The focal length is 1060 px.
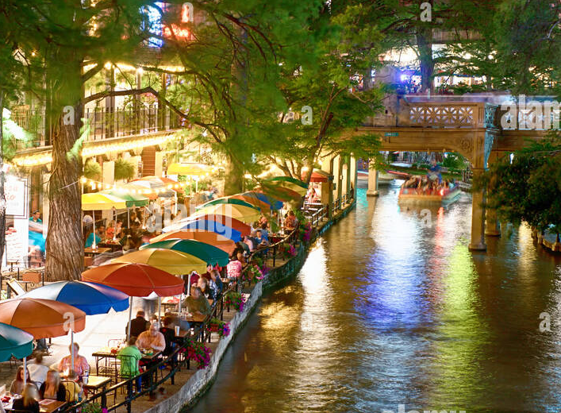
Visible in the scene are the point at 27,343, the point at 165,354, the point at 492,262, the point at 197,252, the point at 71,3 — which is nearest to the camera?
the point at 71,3

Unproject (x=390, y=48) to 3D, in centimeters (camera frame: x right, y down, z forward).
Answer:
(654, -945, 6538)

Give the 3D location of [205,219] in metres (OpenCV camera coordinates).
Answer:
(-2.17, 0.38, 30.66)

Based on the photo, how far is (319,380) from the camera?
77.1 ft

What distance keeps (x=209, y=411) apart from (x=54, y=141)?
26.8ft

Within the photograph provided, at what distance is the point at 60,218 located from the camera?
25.0 m

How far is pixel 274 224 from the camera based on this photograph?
135 feet

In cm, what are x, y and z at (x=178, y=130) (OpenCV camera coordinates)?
(-423, -316, 4431)

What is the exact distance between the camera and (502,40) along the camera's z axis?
34507mm

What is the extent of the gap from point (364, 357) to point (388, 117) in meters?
22.4

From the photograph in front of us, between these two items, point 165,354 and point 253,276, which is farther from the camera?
point 253,276

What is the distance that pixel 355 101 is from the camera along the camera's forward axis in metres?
45.4

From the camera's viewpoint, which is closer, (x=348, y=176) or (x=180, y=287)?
(x=180, y=287)

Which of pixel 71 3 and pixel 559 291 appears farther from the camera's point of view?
pixel 559 291

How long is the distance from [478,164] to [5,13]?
115 feet

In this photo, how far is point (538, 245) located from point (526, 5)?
18.7 m

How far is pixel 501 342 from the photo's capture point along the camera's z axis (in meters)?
28.2

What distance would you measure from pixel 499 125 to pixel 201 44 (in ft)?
79.7

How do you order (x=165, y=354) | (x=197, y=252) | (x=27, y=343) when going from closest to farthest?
(x=27, y=343)
(x=165, y=354)
(x=197, y=252)

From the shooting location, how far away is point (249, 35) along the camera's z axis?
64.7ft

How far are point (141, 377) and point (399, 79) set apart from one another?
5674 cm

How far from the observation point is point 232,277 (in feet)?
98.2

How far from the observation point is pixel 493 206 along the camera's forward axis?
107 ft
